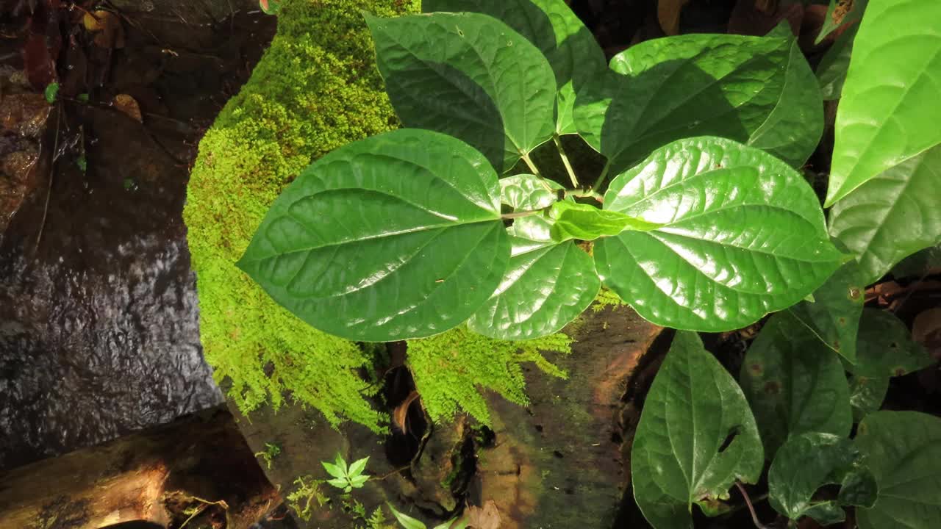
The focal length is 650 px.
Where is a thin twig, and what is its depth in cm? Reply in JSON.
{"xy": [50, 173], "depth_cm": 35.6}
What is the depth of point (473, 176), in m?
0.127
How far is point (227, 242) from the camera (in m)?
0.183
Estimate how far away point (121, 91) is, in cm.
34.0
